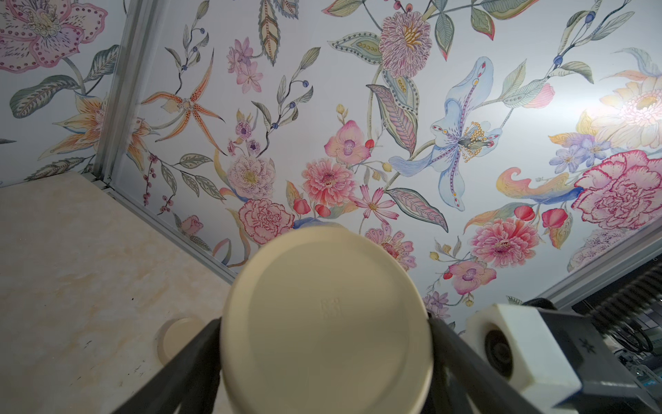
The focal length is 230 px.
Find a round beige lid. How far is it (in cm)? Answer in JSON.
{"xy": [327, 341], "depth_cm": 8.0}
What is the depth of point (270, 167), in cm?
54.2
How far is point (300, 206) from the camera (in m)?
0.563
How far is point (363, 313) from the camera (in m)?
0.087
